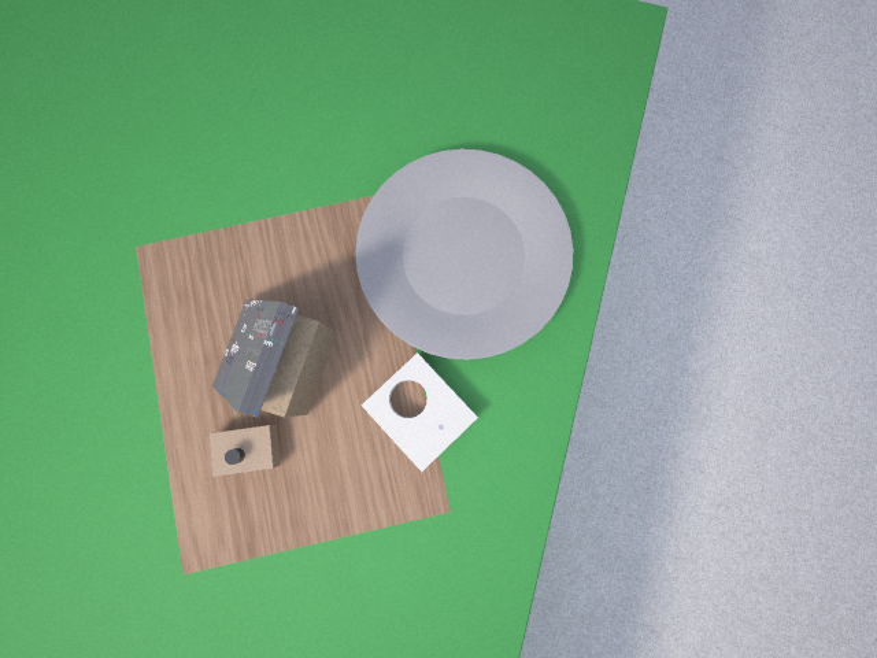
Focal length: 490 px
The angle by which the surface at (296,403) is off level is 90°.
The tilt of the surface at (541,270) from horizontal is 18°.
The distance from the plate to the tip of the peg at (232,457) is 14 mm.
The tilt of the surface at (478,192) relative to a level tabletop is 16°.
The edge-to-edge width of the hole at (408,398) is 43 mm.
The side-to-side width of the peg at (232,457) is 17 mm.
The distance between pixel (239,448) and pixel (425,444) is 205 mm.
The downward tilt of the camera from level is 82°.
